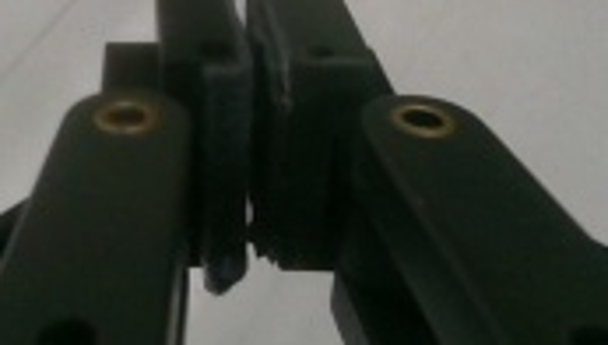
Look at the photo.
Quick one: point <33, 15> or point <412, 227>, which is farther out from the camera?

point <33, 15>

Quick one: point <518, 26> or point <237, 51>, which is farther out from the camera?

point <518, 26>

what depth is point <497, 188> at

about 75 millimeters

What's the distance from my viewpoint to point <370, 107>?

about 86 millimeters

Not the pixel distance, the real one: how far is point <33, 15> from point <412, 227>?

about 167 millimeters

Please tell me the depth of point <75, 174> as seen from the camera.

about 71 millimeters

